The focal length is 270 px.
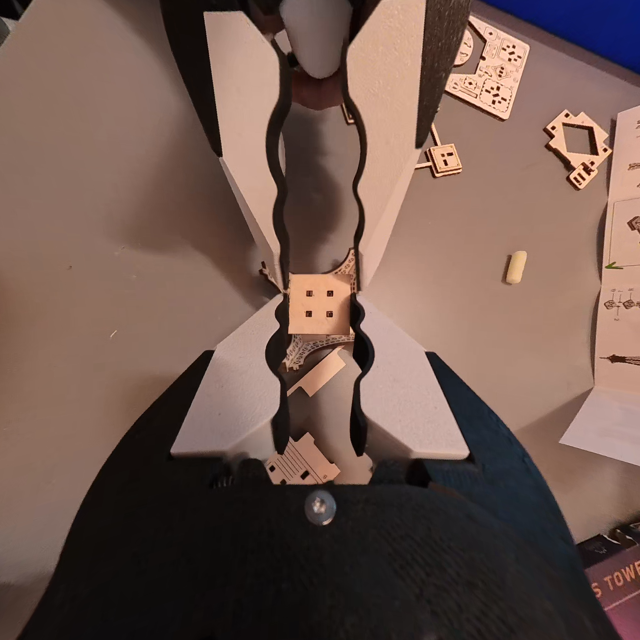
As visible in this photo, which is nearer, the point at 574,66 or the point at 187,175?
the point at 187,175

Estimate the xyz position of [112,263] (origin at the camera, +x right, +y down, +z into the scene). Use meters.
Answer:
(-0.138, -0.038, 0.178)

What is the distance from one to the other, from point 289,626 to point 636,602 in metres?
0.289

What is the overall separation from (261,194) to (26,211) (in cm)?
17.9

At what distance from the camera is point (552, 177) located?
239 millimetres

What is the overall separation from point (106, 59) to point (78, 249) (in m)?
0.148

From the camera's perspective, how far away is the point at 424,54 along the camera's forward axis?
0.088m

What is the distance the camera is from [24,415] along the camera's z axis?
0.159 metres

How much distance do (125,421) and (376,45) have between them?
220mm

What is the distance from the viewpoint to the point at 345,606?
3.9 cm

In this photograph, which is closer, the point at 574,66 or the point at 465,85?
the point at 465,85

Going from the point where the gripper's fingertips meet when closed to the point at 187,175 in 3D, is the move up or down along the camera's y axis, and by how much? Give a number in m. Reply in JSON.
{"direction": "up", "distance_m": 0.090}

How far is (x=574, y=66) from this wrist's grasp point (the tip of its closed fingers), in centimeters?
35.8

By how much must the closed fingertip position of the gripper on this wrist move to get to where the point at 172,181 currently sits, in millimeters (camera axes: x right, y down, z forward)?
(-105, -85, 39)

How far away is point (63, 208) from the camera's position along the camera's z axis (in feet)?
0.587

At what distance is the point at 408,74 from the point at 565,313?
229 millimetres

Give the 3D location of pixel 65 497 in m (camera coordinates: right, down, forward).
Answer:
(-0.147, 0.103, 0.156)

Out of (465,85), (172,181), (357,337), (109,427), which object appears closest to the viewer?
(357,337)

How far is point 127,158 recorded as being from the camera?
0.623 ft

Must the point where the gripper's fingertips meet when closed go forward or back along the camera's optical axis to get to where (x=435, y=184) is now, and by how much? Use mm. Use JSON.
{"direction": "forward", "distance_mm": 69}

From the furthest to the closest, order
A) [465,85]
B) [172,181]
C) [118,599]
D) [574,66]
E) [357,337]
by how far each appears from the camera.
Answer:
1. [574,66]
2. [465,85]
3. [172,181]
4. [357,337]
5. [118,599]

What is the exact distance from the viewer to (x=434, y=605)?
39 millimetres

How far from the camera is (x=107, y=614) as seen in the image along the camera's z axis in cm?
3.8

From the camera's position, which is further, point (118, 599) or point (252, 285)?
point (252, 285)

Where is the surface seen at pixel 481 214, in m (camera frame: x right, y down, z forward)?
(0.135, -0.088, 0.223)

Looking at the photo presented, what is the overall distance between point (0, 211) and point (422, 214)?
292mm

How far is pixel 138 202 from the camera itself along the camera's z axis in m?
0.186
